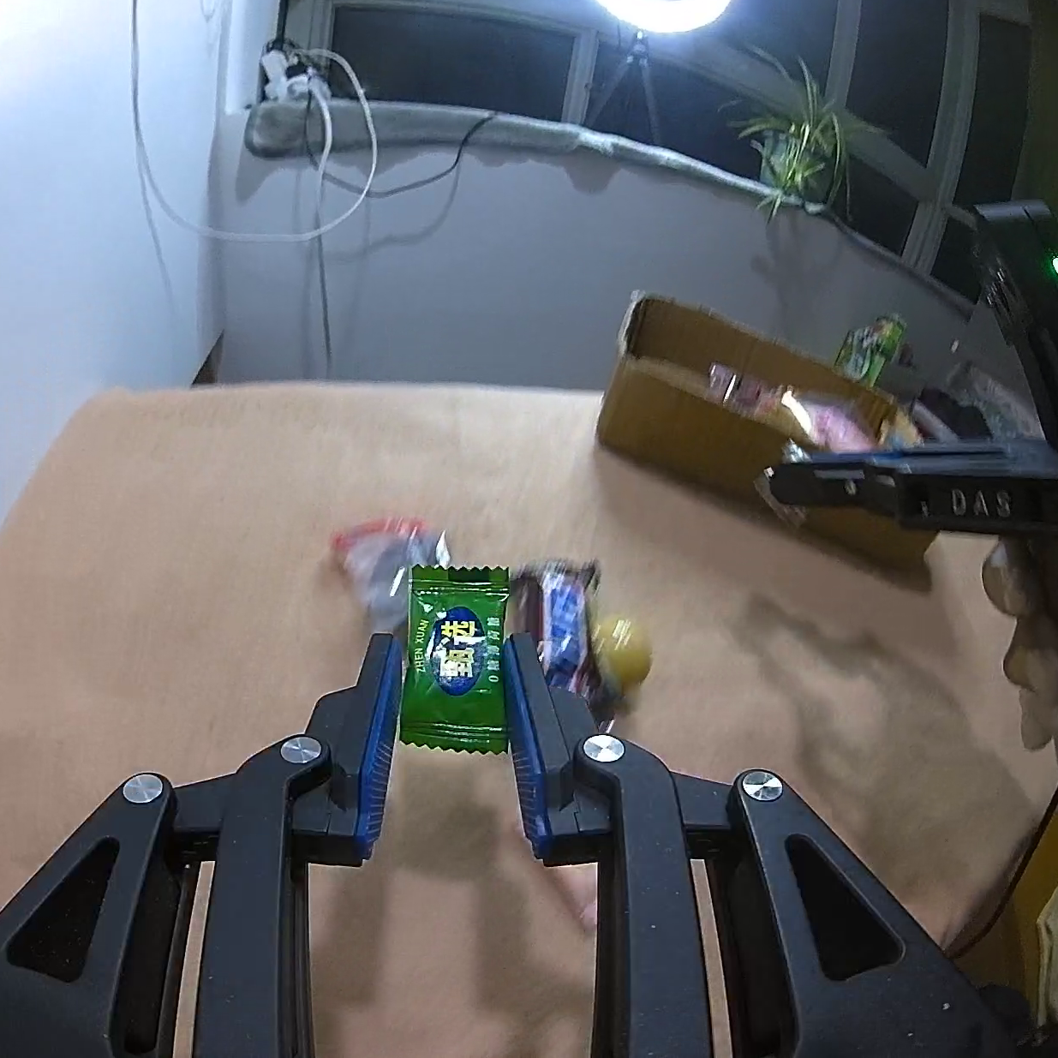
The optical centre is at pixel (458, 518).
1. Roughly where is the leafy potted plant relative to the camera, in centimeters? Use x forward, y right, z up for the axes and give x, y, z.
(51.8, 53.2, 55.8)
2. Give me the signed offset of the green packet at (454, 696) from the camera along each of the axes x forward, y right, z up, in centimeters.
(10.9, 0.0, -3.9)
